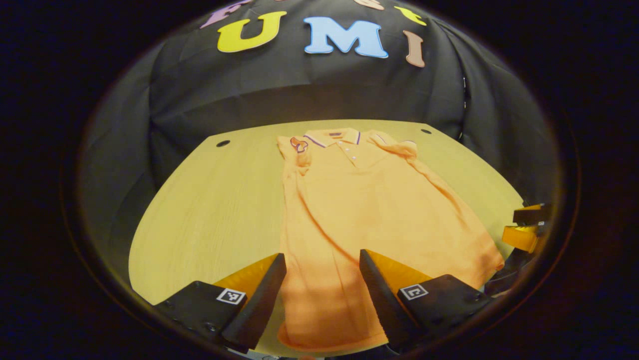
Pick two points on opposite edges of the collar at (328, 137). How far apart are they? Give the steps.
Physical span ≈ 15.7 cm
Opposite edges: (310, 139), (360, 136)
Span in the image = sqrt((360 - 310)^2 + (139 - 136)^2) = 50 px
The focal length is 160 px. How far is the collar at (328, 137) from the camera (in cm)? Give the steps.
Depth = focal length * physical span / span in the image = 160 * 15.7 / 50 = 50.2 cm
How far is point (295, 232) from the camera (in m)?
0.22
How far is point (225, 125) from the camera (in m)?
0.63
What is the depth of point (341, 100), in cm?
61.8
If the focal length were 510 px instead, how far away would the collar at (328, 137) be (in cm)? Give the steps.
Depth = focal length * physical span / span in the image = 510 * 15.7 / 50 = 160.1 cm
